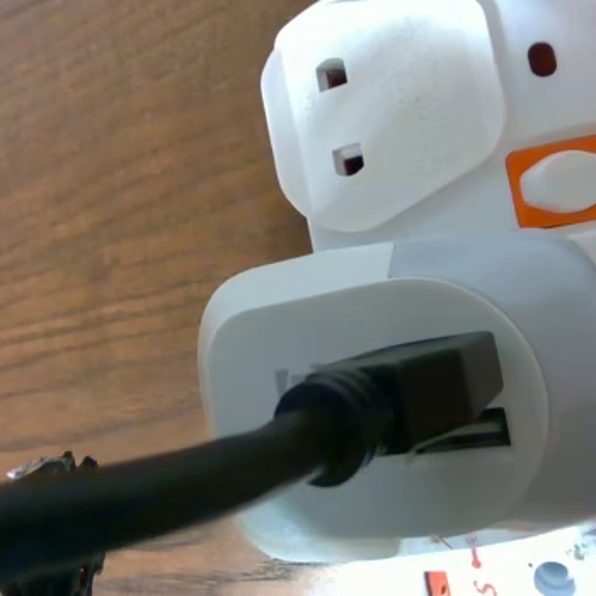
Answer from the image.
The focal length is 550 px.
the white adapter at (303, 324) target offset from the jaw tips (mm): left: 4 / up: 31 / forward: 3
